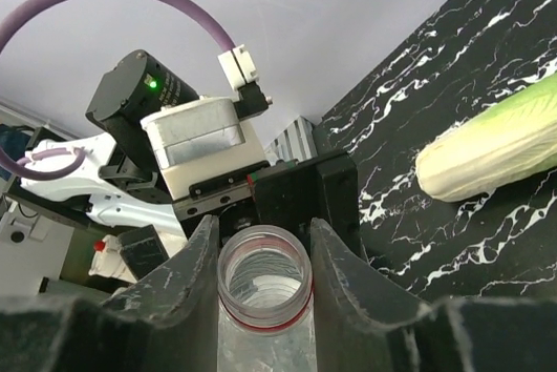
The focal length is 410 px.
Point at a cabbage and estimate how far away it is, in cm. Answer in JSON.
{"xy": [553, 122], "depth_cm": 35.0}
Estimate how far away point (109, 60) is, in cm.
69.7
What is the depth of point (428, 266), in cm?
46.4
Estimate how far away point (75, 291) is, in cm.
225.9
